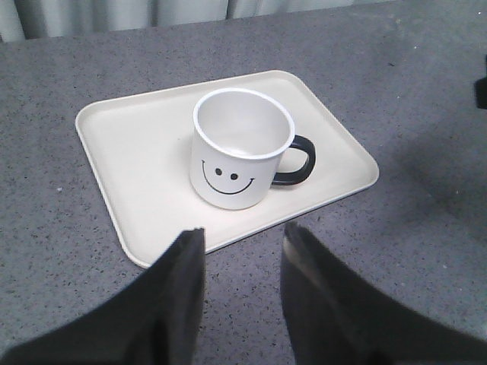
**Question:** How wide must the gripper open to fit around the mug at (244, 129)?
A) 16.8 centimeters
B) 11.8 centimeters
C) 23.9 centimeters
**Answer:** B

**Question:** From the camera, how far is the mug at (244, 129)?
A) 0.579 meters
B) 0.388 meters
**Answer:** B

